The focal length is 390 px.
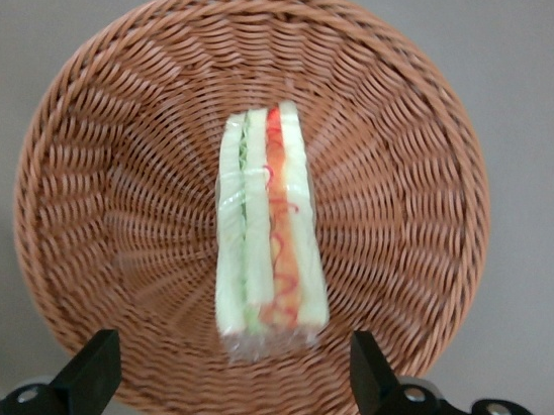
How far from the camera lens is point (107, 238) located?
0.951 ft

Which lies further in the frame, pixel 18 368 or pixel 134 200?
pixel 18 368

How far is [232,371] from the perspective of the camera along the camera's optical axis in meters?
0.30

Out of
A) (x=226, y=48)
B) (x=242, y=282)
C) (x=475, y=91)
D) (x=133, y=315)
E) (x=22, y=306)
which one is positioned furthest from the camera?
(x=22, y=306)

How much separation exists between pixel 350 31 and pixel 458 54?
0.308ft

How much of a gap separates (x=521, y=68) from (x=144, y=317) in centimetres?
32.0

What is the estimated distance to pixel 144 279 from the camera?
11.45 inches

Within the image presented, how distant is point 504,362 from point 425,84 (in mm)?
231

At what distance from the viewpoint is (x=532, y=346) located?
0.30 meters

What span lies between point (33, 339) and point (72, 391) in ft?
0.85

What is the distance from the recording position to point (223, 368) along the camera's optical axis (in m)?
0.30

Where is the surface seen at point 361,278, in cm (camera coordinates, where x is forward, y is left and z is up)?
(28.7, -6.1, -5.2)

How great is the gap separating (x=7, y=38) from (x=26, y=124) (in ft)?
0.20

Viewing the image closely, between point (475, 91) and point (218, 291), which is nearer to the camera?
point (218, 291)

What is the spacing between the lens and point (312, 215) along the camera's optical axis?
204 millimetres

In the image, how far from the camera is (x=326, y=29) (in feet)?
0.73

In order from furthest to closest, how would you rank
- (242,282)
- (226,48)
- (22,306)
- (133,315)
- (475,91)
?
(22,306)
(133,315)
(475,91)
(226,48)
(242,282)

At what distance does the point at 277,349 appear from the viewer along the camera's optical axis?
18.1 cm

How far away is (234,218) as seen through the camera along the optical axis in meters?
0.20

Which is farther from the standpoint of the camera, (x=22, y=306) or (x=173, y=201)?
(x=22, y=306)

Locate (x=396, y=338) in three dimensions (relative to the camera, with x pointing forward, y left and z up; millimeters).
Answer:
(269, -82, -90)

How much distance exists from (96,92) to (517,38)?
273 millimetres

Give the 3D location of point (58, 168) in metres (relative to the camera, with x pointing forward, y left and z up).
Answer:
(0.247, 0.141, 0.025)
